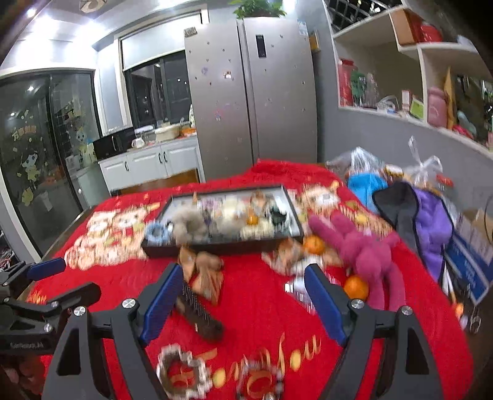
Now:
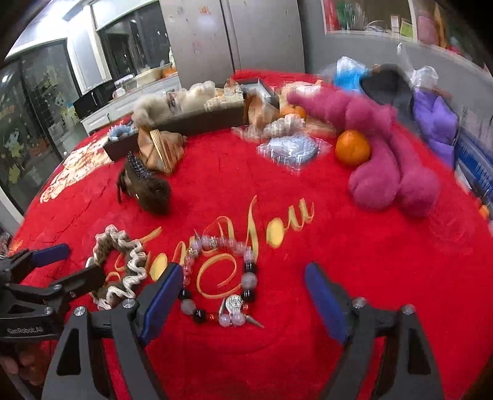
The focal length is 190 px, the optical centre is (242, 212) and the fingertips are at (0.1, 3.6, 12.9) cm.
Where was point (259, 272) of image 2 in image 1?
[285, 385]
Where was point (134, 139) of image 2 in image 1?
[175, 251]
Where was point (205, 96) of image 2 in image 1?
[240, 220]
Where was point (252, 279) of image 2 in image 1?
[281, 389]
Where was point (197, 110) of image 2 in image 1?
[234, 237]
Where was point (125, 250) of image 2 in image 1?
[193, 366]
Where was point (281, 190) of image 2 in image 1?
[301, 327]
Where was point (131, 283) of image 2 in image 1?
[204, 391]
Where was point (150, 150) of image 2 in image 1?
[193, 270]
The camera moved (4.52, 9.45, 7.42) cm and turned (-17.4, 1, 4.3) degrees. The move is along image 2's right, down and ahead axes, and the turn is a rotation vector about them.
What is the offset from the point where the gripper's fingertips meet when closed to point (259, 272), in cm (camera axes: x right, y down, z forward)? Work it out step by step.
Match in image 1: (285, 385)
Lens distortion: too large to triangulate
Estimated depth ~ 11.6 cm
Right of the camera ~ 1.1 cm
Down from the camera ~ 3.8 cm
Offset = (right, down, depth) - fingertips = (1.1, 3.8, 11.6) - (0.1, 3.6, 12.9) = (1.0, 0.2, -1.3) cm
Between the fingers? yes
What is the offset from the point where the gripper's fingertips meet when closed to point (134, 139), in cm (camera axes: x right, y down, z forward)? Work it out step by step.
Match in image 1: (175, 251)
Lens distortion: too large to triangulate
Estimated depth ~ 25.8 cm
Right of the camera ~ -17.7 cm
Down from the camera ~ -11.9 cm
Offset = (right, down, depth) - fingertips = (-17.7, -11.9, 25.8) - (0.1, 3.6, 12.9) = (-17.8, -15.5, 12.9) cm
Between the fingers? no
